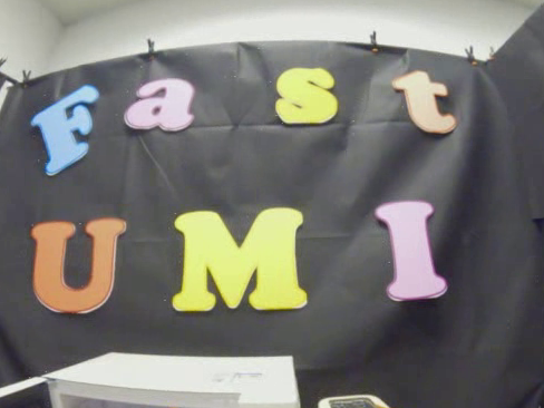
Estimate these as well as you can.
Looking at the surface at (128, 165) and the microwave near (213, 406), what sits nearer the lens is the microwave near (213, 406).
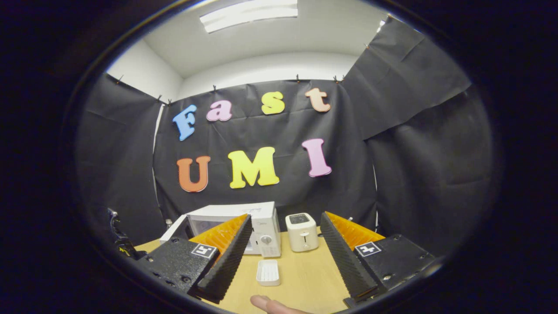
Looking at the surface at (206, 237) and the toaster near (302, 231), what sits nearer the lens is the surface at (206, 237).
